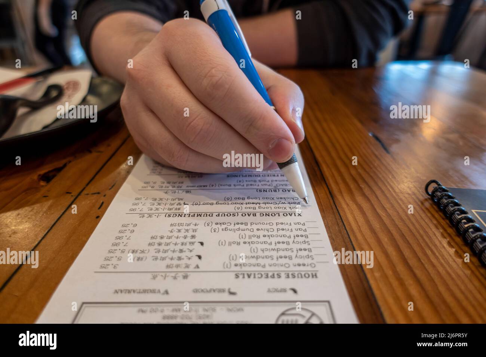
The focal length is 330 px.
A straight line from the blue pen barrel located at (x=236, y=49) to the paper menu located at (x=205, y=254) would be 10 cm long.
